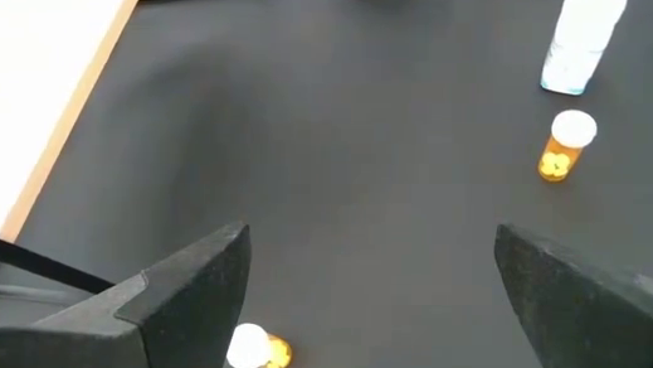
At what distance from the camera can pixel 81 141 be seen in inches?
18.23

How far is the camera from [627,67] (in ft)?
1.16

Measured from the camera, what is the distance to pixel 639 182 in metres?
0.31

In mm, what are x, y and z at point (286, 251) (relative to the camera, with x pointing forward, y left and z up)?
(346, 34, -56)

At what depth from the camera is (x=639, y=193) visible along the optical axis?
0.995 ft

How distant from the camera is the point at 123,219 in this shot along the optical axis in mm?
400

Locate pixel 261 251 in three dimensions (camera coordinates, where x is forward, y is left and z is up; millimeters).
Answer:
(352, 56, -57)

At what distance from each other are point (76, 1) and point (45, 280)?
0.25 meters

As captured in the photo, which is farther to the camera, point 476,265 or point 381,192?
point 381,192

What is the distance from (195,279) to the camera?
7.6 centimetres

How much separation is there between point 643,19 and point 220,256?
46.3 cm

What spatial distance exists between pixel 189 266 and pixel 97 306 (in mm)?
18

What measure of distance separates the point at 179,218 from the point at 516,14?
393 millimetres

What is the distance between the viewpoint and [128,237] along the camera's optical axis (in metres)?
0.39

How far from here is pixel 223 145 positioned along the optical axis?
414mm

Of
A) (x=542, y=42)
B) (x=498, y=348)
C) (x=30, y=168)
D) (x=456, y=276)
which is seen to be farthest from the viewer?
(x=542, y=42)

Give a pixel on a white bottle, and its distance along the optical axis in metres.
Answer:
(583,37), 0.301 metres

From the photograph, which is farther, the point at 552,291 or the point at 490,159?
the point at 490,159
